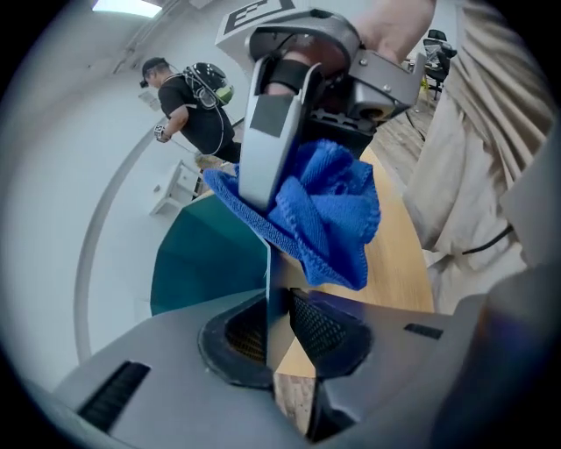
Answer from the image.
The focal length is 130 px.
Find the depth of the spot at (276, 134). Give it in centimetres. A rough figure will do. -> 8 centimetres.
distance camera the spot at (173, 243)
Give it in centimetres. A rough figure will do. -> 16 centimetres.
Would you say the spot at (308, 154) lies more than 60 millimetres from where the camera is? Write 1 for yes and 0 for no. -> 1
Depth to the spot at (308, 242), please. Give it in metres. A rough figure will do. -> 0.09 metres.
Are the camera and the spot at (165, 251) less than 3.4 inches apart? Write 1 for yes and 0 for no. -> 0
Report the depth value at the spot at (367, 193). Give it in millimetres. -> 119 millimetres.
